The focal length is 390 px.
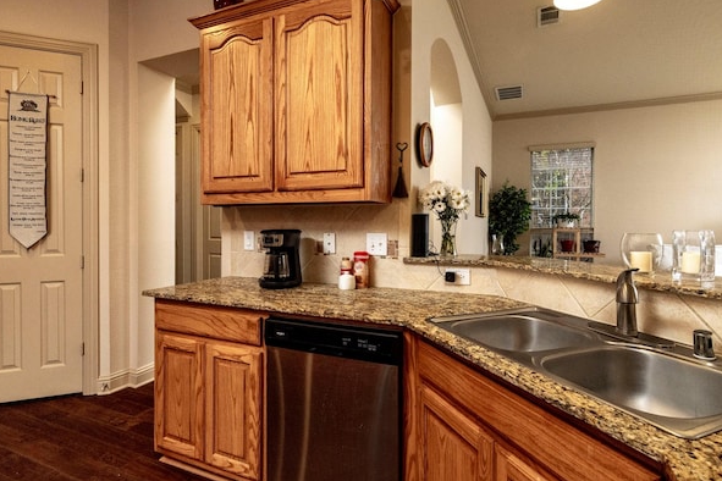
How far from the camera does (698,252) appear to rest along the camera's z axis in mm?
1277

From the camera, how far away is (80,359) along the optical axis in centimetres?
278

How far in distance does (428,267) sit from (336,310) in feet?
2.17

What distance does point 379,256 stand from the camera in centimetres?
216

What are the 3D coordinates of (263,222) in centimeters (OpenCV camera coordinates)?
(-62, -11, 248)

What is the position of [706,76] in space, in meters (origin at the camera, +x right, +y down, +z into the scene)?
(4.41, -2.10, 4.93)

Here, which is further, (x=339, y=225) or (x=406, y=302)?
(x=339, y=225)

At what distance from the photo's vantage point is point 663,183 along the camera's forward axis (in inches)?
227

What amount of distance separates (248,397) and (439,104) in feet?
10.1

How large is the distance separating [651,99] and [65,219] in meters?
7.28

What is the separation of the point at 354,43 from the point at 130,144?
6.62 ft

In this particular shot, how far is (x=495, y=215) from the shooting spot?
236 inches

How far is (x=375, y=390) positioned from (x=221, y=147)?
1.52 m

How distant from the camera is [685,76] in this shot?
194 inches

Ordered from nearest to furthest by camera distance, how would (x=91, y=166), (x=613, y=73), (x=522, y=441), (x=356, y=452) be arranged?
1. (x=522, y=441)
2. (x=356, y=452)
3. (x=91, y=166)
4. (x=613, y=73)

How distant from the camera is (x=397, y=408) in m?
1.44

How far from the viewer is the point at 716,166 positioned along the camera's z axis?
18.3 ft

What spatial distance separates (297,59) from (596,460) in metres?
1.95

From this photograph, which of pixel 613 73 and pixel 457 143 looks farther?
pixel 613 73

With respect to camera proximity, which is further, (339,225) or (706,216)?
(706,216)

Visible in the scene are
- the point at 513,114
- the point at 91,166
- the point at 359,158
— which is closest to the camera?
the point at 359,158

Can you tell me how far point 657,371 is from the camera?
42.3 inches

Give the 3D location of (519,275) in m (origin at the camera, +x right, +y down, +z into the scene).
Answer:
(0.71, 0.16, 1.75)
